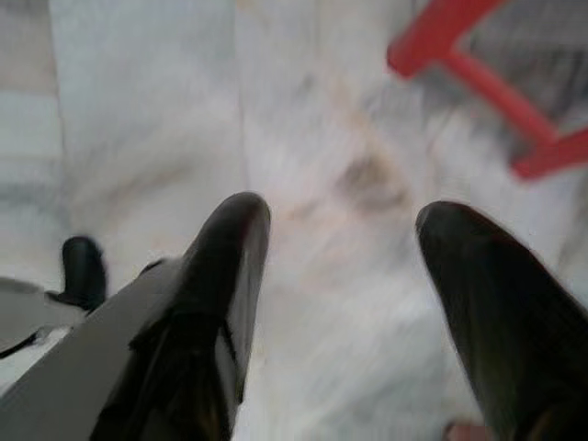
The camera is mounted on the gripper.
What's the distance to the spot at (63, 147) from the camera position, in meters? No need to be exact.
0.66 meters
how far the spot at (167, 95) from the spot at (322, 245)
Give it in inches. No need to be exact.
15 inches
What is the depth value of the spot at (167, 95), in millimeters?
652 millimeters
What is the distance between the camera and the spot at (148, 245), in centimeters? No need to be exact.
66 centimeters
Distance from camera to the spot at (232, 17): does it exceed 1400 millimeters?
no
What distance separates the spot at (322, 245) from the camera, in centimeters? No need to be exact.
66 centimeters
